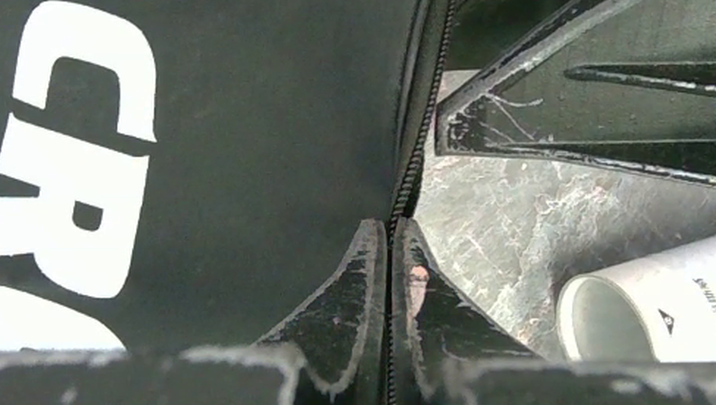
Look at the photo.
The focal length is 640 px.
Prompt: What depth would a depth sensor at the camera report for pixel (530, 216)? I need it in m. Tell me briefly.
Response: The camera depth at pixel (530, 216) is 0.32 m.

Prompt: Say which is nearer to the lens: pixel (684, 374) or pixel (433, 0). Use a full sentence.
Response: Between pixel (684, 374) and pixel (433, 0), the one closer to the camera is pixel (684, 374).

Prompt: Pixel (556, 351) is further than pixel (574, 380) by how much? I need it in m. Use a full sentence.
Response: Compared with pixel (574, 380), pixel (556, 351) is farther from the lens by 0.29 m.

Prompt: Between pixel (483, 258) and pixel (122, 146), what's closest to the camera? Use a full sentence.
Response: Of pixel (483, 258) and pixel (122, 146), the camera is closer to pixel (122, 146).

